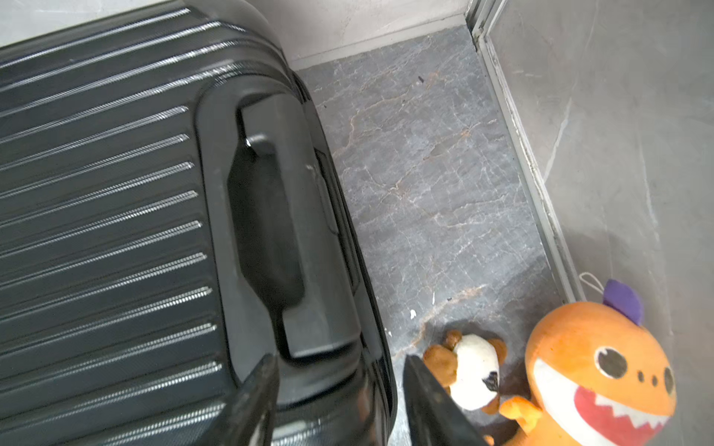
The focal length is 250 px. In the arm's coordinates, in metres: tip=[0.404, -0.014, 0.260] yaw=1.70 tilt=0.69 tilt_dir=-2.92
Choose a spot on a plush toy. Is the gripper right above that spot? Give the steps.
Plush toy: at (601, 378)
Going straight down, the gripper lands at: (353, 342)
Gap right in the image ≈ 0.215 m
Gap up in the image ≈ -0.047 m
Image right, in the arm's axes = (cos(yaw), sin(yaw)) = (cos(1.70), sin(1.70)) = (-0.129, 0.992)
Image up, in the arm's axes = (-sin(yaw), cos(yaw)) = (-0.992, -0.129)
Move = gap right * image right + gap up * image up = 0.215 * (-0.129, 0.992) + (-0.047) * (-0.992, -0.129) = (0.019, 0.219) m
Goal = tip + move = (0.404, -0.014) + (0.019, 0.219) = (0.423, 0.205) m
Length of the move = sqrt(0.019^2 + 0.219^2) = 0.220 m
Lined up (within 0.02 m)? 0.220 >= 0.02, so no
